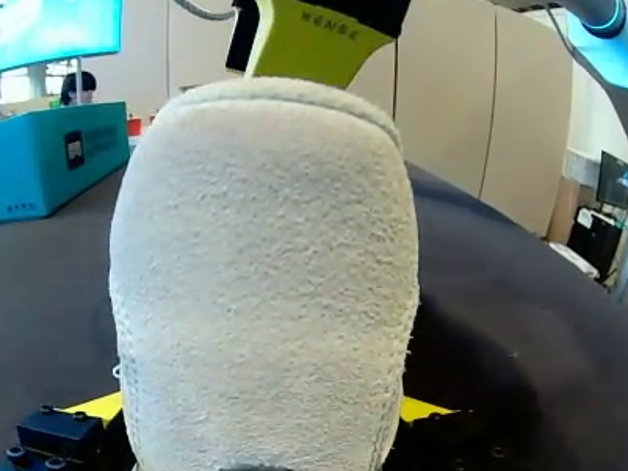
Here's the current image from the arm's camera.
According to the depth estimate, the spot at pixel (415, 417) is 76 mm from the camera.
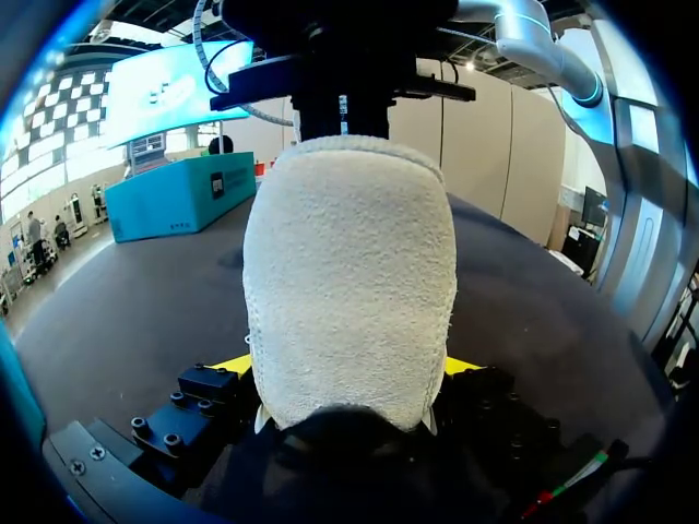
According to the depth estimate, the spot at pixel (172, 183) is 310 mm from the camera.
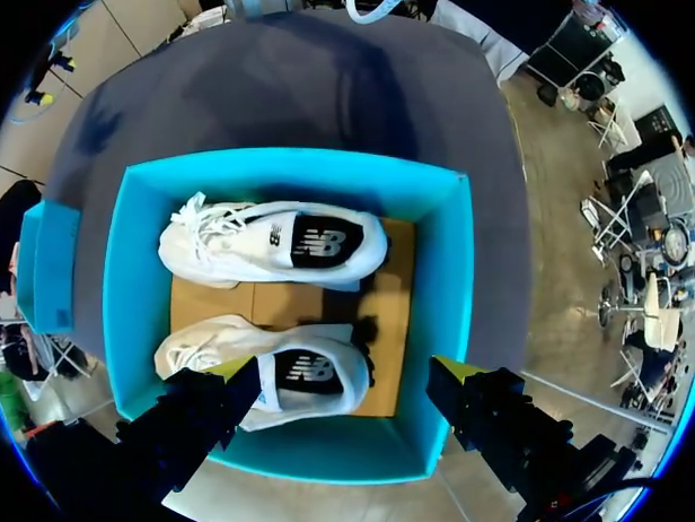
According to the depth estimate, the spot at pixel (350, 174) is 212 mm from the camera.
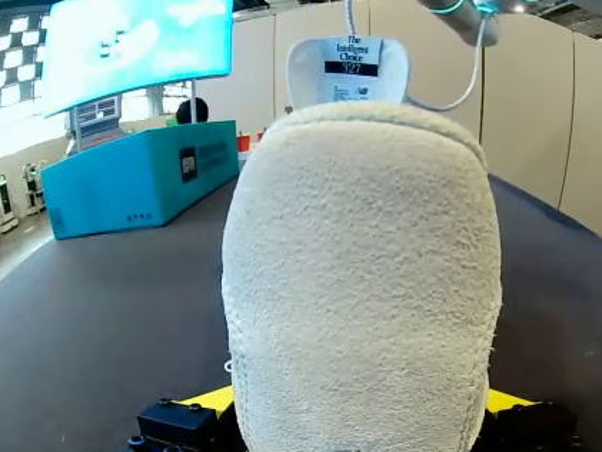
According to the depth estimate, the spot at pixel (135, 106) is 2811 mm from the camera.
